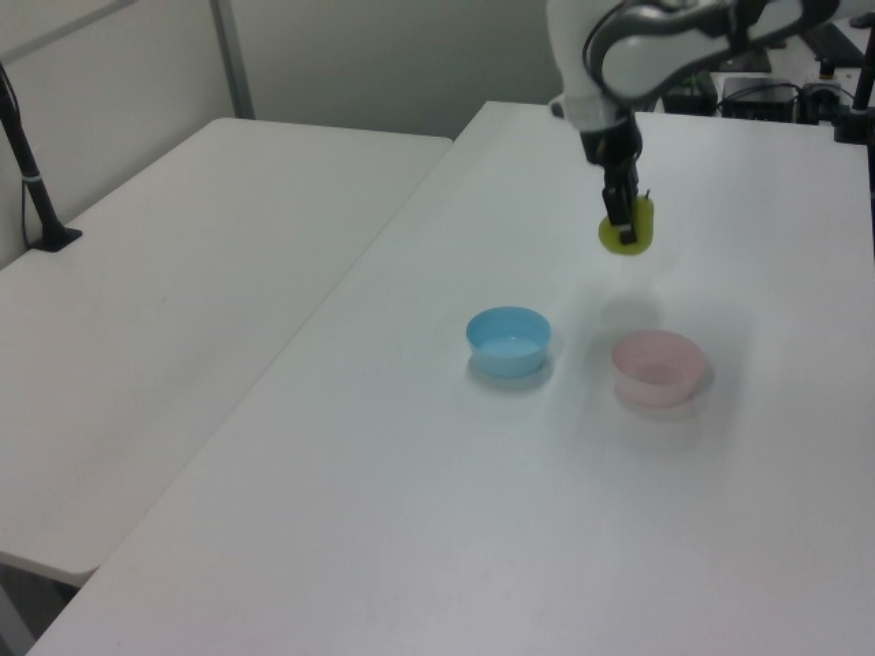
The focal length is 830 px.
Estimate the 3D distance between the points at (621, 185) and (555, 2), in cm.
25.4
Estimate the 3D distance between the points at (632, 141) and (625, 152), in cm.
1.7
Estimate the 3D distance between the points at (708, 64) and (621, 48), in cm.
9.5
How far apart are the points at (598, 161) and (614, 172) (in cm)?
2.6
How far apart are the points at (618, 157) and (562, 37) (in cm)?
17.5
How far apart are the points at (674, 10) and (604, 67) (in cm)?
11.0
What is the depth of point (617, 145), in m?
1.091
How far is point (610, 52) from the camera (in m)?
0.921
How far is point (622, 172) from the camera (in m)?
1.120
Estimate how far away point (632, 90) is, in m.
0.934
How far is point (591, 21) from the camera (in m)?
1.001
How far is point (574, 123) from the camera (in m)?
1.098
